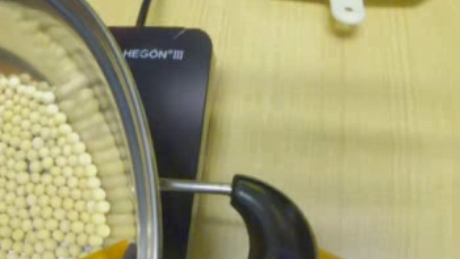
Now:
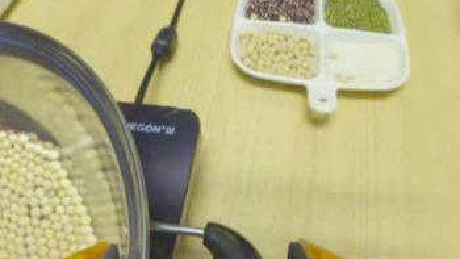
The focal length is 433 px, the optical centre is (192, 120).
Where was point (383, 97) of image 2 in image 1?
[412, 6]
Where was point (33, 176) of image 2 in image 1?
[29, 124]
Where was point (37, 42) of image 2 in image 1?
out of view
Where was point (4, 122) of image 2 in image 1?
out of view
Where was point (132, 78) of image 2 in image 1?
out of view
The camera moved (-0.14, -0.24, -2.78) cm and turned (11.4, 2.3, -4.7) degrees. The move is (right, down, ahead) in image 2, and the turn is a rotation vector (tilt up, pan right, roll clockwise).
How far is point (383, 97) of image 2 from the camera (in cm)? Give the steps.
Match in image 1: (412, 6)
Lens distortion: too large to triangulate
Depth ≈ 28.6 cm
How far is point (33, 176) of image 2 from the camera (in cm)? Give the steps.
Match in image 1: (29, 124)
Lens distortion: too large to triangulate
Depth ≈ 21.6 cm
